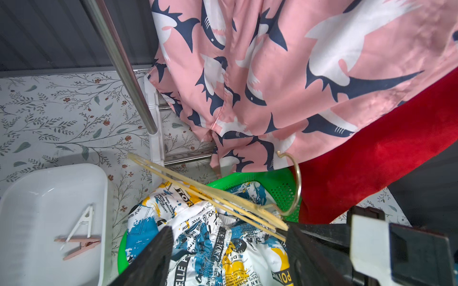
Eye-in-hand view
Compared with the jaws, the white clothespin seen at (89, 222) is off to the left.
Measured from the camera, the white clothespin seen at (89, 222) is 33.4cm away.
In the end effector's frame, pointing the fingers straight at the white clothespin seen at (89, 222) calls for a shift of 29.0cm to the left and 20.1cm down.
